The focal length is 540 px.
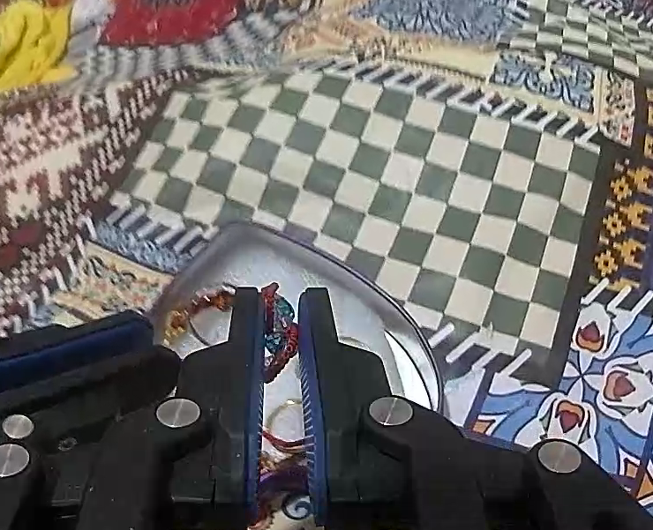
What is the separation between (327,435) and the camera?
0.081 metres

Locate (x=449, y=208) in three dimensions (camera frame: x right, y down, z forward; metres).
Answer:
(0.050, -0.022, 0.216)

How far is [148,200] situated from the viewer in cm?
23.5

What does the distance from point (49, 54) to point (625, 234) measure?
1.899 ft

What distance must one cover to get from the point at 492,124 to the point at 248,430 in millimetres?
185

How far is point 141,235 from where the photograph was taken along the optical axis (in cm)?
23.2

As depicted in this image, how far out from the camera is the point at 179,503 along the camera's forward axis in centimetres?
7.0

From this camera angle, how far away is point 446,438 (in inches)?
3.14

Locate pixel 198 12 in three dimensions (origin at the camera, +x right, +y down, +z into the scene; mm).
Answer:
(-121, -239, 470)

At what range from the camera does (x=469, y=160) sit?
0.220 m

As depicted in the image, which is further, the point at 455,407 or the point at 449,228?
the point at 449,228

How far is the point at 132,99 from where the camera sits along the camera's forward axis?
0.889 ft

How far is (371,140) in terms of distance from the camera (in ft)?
0.754

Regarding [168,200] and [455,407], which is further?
[168,200]

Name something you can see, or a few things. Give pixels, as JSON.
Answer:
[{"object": "red-and-blue braided bracelet", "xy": [284, 335]}]

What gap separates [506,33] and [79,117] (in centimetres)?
25.4

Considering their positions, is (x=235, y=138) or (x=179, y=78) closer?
(x=235, y=138)

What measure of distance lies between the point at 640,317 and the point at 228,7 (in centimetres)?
43.6
